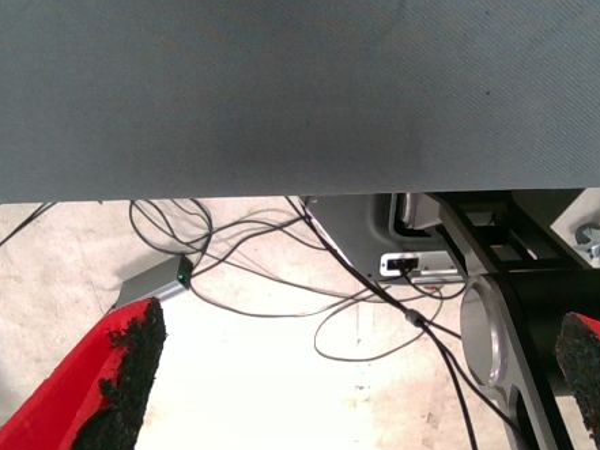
- How much distance separates the camera from the surface at 148,278 (m)?
= 1.42
- Say the depth of the surface at 153,131. Report lengths in m.
= 0.18
- which one is more distant the surface at 585,394 or the surface at 74,449
= surface at 585,394
- Say the depth of the surface at 223,411. Report lengths in m.
= 1.90
- camera to the surface at 480,154 distance pls
Report lengths in m.
= 0.19
- Estimate depth: the surface at 557,124. Report lengths in m.
= 0.19
- Determine the distance from the surface at 148,278 to the surface at 585,394. Report lengths in m.
= 1.40
